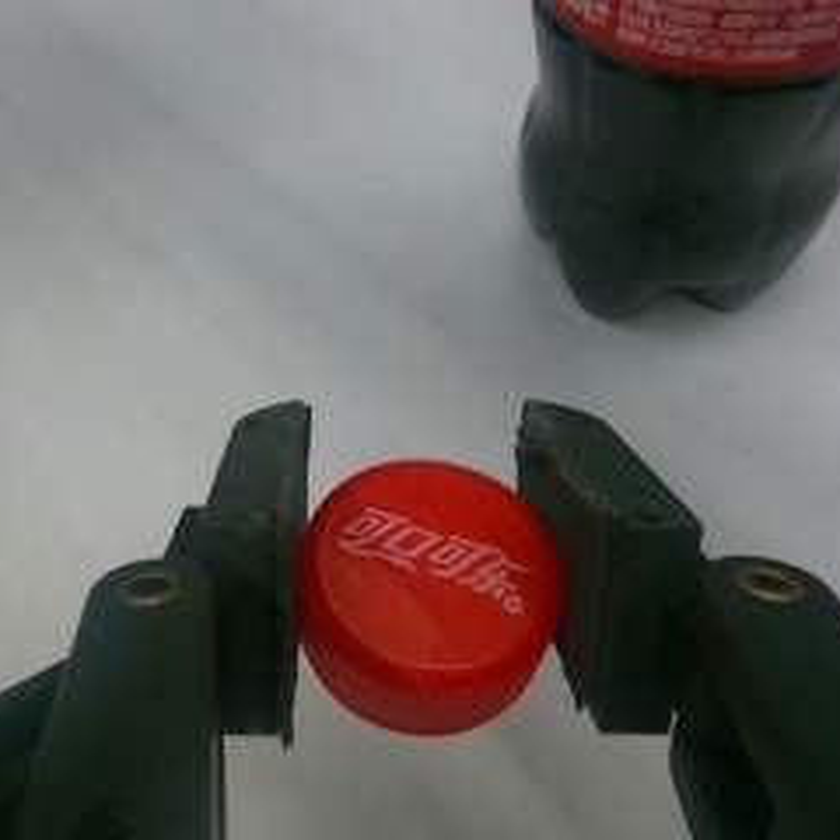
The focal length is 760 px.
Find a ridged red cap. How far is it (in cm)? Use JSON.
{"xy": [432, 593], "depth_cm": 8.0}
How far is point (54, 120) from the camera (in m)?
0.229
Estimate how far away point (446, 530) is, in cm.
8.5
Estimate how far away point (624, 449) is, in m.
0.088
